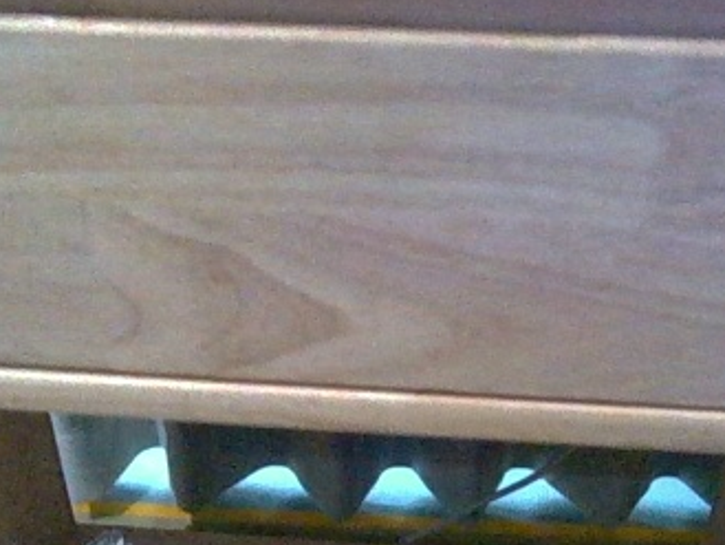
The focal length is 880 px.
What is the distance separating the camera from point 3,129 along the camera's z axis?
1.030 feet

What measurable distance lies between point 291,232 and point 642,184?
0.122m

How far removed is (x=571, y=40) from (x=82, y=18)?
0.154 metres

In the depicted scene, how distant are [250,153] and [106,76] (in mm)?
51

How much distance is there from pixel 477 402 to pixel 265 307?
0.295 feet

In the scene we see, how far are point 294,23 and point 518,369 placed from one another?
147 mm

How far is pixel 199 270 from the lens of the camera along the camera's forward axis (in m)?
0.330

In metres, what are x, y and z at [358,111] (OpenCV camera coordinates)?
(-0.001, -0.052, 0.297)

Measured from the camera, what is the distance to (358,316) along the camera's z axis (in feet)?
1.088

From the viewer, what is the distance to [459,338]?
330 millimetres

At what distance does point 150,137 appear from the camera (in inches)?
12.17

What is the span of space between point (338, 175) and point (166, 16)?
7.3 centimetres

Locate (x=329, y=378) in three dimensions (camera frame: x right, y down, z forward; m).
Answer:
(-0.013, 0.042, 0.345)

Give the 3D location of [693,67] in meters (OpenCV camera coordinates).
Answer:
(0.103, -0.063, 0.277)

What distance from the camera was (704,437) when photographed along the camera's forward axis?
1.105ft

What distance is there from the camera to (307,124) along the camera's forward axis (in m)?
0.301

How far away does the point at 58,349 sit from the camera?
353 mm

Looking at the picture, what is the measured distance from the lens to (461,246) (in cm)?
31.4
